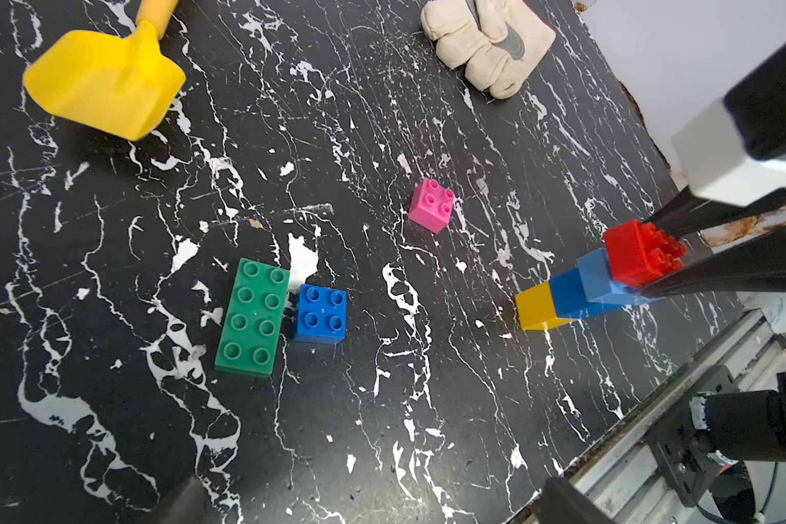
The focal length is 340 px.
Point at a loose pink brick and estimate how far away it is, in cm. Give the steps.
Location: (431, 206)
Endpoints: (413, 195), (451, 216)
Span in pixels = sqrt((451 - 413)^2 + (216 - 195)^2) = 43 px
Physical span: about 3.6 cm
Depth = focal length * physical span / span in pixels = 340 * 3.6 / 43 = 28.5 cm
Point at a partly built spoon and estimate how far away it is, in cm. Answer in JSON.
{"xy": [572, 296], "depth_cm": 26.2}
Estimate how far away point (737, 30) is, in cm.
50.2
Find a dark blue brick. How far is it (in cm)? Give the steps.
Location: (320, 314)
Endpoints: (319, 343), (325, 288)
Span in pixels = sqrt((325 - 319)^2 + (343 - 288)^2) = 55 px
Physical span: about 3.4 cm
Depth = focal length * physical span / span in pixels = 340 * 3.4 / 55 = 21.0 cm
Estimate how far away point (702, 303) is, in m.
0.475
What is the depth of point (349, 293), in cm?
25.7
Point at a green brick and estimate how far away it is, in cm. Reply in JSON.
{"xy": [253, 318], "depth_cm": 20.4}
